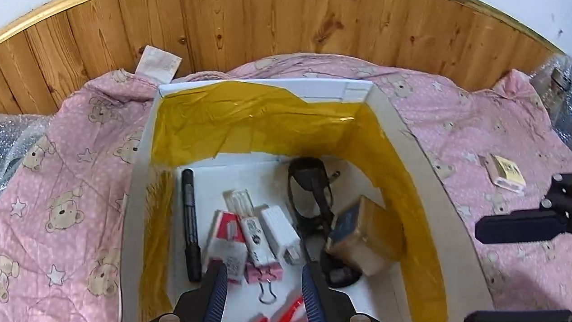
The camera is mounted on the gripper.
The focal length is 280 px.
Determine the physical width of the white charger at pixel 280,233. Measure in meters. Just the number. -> 0.027
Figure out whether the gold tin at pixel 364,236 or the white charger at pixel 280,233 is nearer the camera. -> gold tin
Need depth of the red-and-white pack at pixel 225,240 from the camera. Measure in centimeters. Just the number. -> 26.4
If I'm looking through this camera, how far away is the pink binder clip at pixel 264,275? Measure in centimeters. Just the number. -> 25.1
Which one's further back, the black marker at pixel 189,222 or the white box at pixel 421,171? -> black marker
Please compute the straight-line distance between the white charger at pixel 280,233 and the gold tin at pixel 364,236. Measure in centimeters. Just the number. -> 8.0
